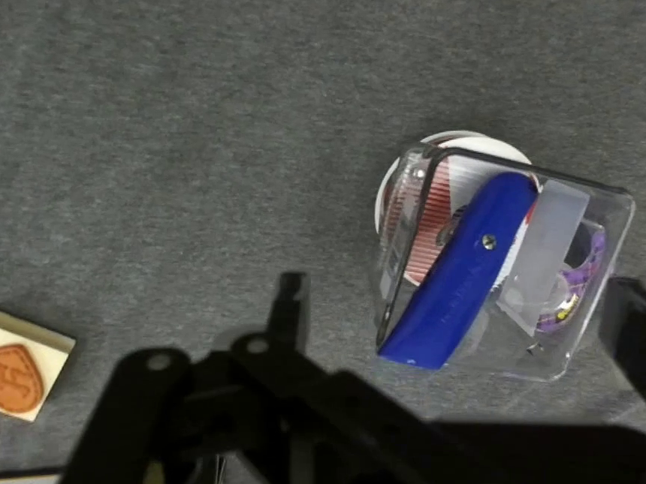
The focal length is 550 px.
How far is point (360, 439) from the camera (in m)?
0.082
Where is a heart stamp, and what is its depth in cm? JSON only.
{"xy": [7, 373], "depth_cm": 30.9}
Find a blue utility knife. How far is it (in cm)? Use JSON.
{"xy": [460, 272], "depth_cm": 26.6}
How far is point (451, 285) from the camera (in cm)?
26.7
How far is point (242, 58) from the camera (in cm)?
29.7
